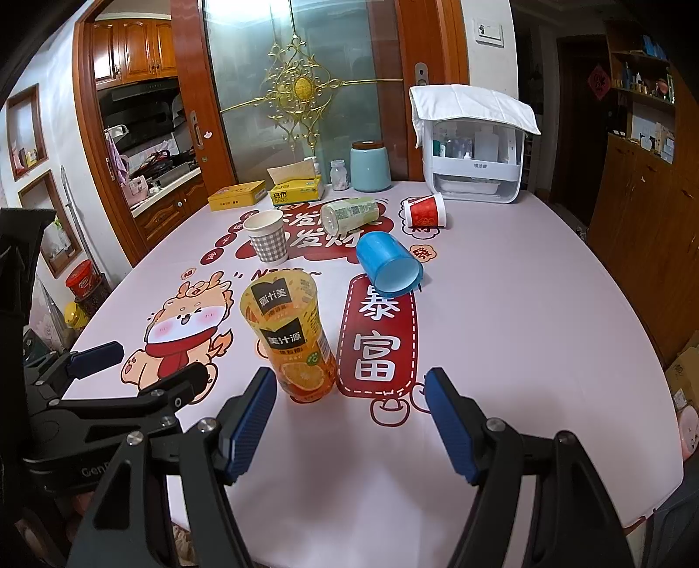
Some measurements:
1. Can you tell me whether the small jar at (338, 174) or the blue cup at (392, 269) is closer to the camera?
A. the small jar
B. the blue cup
B.
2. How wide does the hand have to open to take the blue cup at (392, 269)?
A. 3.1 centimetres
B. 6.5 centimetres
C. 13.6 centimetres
B.
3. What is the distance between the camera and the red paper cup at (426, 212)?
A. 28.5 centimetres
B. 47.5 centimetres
B.
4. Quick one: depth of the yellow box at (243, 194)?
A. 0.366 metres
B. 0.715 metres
B.
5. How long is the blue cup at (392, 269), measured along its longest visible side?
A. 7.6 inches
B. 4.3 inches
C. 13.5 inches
B.
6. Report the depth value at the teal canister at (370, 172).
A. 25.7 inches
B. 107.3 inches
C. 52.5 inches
A.
